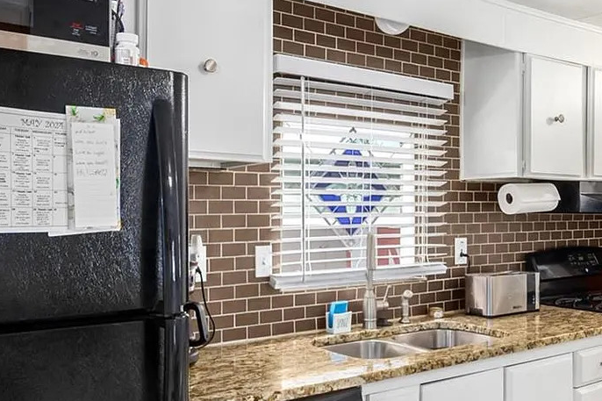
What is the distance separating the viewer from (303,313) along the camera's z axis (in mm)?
2756

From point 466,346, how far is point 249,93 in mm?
1180

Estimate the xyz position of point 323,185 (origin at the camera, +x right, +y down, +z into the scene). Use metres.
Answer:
(0.10, -0.06, 2.82)

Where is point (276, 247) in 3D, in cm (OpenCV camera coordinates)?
(-9, 18, 270)

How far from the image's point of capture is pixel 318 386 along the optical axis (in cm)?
195

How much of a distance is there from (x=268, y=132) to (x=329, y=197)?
65 cm

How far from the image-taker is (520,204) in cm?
319

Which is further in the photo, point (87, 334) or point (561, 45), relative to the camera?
point (561, 45)

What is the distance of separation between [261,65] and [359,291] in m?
1.15

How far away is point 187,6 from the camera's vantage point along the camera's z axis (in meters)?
2.07

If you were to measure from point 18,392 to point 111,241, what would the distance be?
0.97 ft

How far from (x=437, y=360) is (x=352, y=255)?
2.45 feet

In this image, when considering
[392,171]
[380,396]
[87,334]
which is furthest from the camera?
[392,171]

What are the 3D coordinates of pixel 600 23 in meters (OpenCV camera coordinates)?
(1.50, -0.88, 3.38)

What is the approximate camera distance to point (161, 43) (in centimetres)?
203

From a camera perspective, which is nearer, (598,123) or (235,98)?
(235,98)

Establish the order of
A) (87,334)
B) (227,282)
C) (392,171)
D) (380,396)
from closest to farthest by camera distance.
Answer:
(87,334)
(380,396)
(227,282)
(392,171)

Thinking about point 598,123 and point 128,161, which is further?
point 598,123

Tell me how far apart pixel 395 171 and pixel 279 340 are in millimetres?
933

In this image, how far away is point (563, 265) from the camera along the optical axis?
3646mm

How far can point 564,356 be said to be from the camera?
9.08 feet

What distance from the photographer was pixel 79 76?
125 cm

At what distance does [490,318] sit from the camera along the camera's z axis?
3.08m
